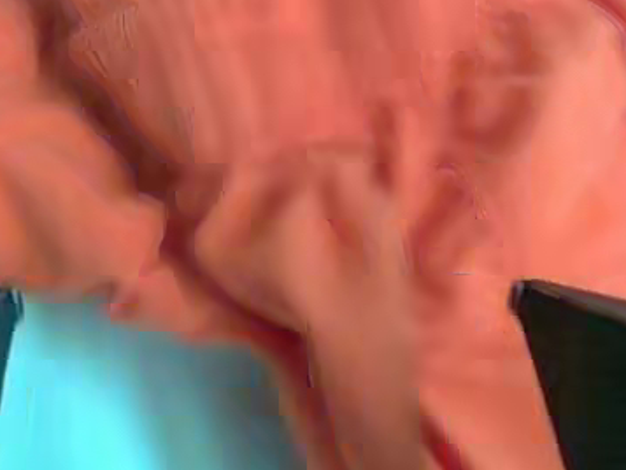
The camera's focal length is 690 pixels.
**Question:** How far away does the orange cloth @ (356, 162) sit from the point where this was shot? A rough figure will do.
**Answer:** 0.12 m

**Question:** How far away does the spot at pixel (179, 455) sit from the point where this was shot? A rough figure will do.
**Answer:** 0.12 m

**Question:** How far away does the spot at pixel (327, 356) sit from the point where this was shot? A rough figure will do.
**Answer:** 0.11 m

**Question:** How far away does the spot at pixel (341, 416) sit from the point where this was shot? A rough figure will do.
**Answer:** 0.11 m

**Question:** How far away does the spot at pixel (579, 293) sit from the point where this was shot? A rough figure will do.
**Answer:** 0.10 m

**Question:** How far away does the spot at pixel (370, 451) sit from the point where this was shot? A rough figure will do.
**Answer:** 0.11 m

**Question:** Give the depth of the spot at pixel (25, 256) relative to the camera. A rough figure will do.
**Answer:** 0.10 m

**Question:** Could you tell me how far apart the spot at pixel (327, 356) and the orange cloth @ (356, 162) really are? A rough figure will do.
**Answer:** 0.03 m

